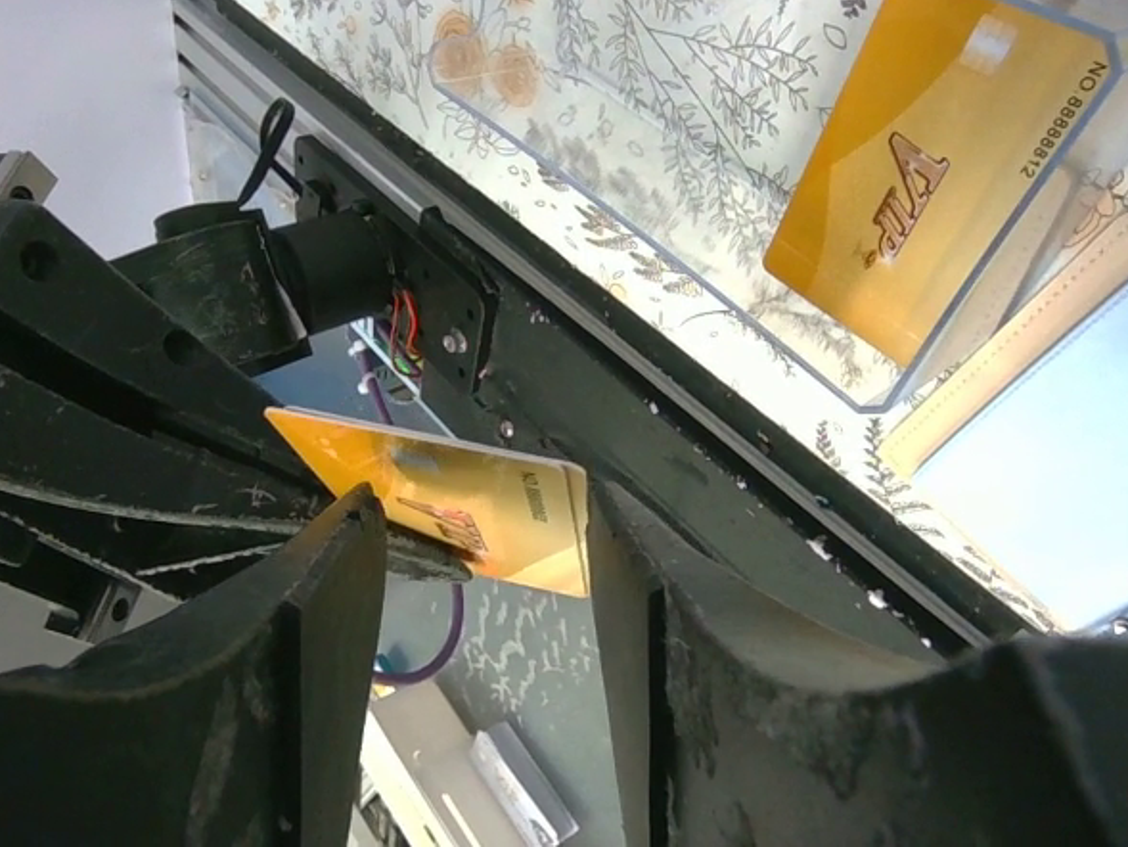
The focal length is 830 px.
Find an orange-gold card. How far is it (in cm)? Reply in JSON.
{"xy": [975, 79], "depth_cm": 17.8}
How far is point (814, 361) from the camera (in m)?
0.28
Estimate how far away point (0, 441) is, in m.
0.15
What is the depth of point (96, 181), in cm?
67.5
